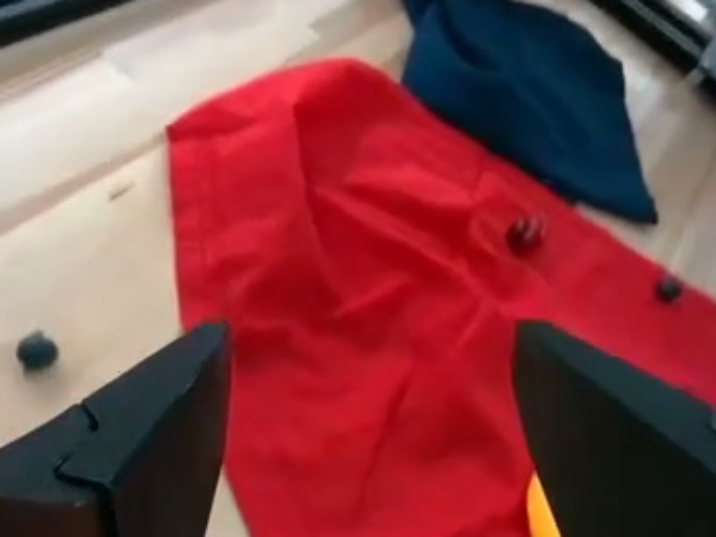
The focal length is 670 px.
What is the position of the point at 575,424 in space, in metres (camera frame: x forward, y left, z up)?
(0.089, -0.028, -0.020)

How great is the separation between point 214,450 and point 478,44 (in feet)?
1.453

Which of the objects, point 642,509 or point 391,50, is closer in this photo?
point 642,509

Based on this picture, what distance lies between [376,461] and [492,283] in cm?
13.2

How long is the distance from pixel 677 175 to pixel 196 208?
40.4cm

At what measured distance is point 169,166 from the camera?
0.345 meters

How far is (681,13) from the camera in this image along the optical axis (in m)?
0.697

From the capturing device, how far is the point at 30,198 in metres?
0.303

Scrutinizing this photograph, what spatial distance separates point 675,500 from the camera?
7.0 cm

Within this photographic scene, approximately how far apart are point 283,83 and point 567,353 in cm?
31.0

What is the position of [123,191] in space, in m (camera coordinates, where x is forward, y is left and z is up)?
(0.326, 0.116, 0.038)

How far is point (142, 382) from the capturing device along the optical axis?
0.262ft

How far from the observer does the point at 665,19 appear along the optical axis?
0.693 m

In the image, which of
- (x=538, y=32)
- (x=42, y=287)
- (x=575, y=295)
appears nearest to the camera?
(x=42, y=287)

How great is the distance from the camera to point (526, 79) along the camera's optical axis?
1.672 ft

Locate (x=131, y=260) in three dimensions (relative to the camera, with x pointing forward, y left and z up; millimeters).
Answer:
(308, 105, 4)

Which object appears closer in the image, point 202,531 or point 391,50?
point 202,531

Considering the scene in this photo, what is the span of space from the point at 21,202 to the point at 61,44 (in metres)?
0.112

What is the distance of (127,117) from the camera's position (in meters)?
0.352

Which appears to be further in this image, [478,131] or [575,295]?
[478,131]

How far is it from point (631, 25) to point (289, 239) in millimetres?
517

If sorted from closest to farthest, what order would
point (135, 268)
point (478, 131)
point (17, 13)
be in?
point (135, 268), point (17, 13), point (478, 131)

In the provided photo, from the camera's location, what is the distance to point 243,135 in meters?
0.346
